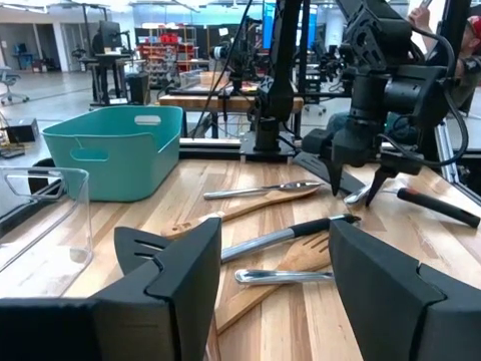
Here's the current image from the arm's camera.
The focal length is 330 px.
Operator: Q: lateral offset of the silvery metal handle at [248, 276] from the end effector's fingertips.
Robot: left 0.5 in
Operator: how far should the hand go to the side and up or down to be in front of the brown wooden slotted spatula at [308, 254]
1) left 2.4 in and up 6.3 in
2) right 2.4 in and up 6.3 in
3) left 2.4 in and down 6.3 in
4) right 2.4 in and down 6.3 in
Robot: 4
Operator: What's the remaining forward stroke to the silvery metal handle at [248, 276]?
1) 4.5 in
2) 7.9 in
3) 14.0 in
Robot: 2
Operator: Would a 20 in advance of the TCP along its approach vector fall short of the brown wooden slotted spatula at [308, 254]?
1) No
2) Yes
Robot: 1
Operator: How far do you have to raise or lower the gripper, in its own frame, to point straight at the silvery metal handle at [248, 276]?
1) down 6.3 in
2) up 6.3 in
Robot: 1
